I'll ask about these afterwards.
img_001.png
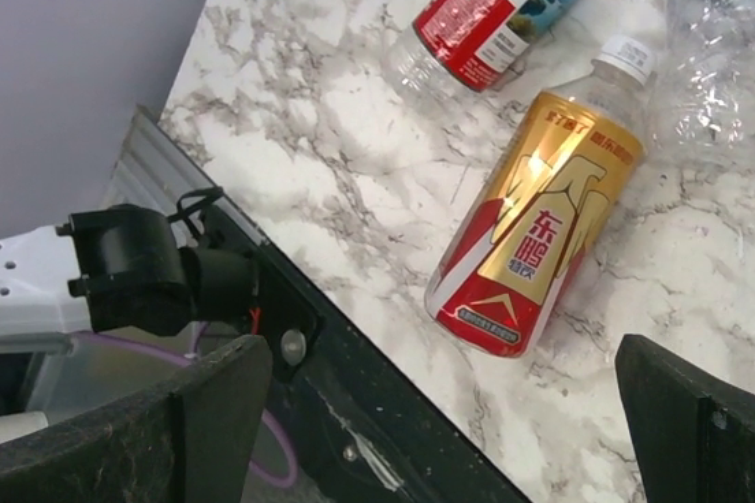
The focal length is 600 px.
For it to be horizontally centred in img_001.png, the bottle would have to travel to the left.
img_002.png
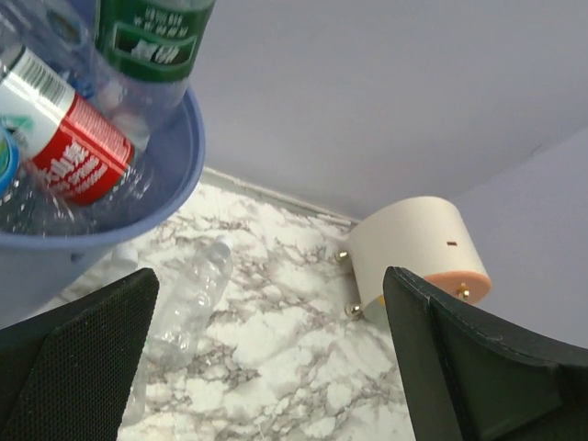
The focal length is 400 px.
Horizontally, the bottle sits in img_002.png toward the left.
